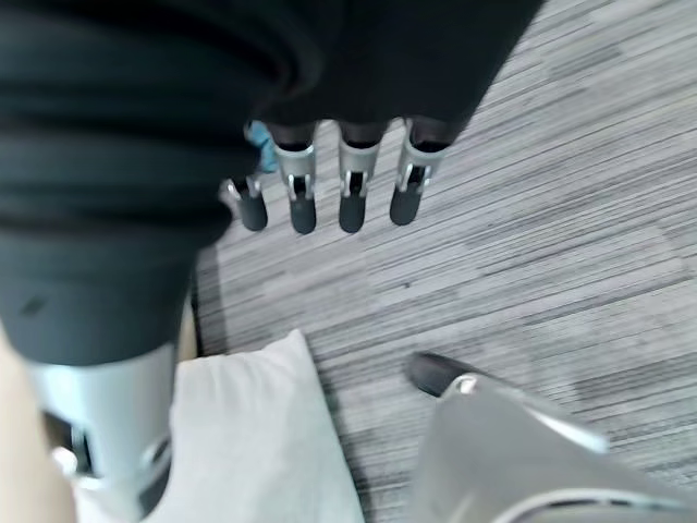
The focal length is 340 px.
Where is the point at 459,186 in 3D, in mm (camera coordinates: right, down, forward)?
(218, -157, 592)

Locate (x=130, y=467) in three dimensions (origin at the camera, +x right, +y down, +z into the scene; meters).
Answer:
(-0.041, 0.038, 0.070)

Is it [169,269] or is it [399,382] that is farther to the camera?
[399,382]

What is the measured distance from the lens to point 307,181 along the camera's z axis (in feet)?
0.512

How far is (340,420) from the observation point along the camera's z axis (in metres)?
0.547

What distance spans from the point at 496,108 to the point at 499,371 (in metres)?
0.450

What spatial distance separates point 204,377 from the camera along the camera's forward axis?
1.463ft

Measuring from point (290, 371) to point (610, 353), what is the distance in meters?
0.449

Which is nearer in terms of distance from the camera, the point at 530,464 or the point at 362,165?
the point at 362,165

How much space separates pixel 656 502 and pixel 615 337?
0.390 m

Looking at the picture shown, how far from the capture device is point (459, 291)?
543mm

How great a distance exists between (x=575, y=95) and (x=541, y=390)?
1.563ft

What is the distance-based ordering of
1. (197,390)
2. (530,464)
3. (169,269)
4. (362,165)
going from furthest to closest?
(197,390)
(530,464)
(362,165)
(169,269)

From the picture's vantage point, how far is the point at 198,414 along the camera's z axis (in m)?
0.415

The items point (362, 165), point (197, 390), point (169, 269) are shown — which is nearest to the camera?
point (169, 269)

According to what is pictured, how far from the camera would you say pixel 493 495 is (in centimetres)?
17.7

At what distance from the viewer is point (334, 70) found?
6.9cm

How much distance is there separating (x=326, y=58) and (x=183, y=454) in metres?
0.433

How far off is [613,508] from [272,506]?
348 millimetres

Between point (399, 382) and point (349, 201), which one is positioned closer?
point (349, 201)

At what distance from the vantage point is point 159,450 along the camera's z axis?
0.076 metres

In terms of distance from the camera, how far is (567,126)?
1.816 ft

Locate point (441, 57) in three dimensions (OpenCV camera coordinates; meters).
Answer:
(0.021, -0.043, 0.067)
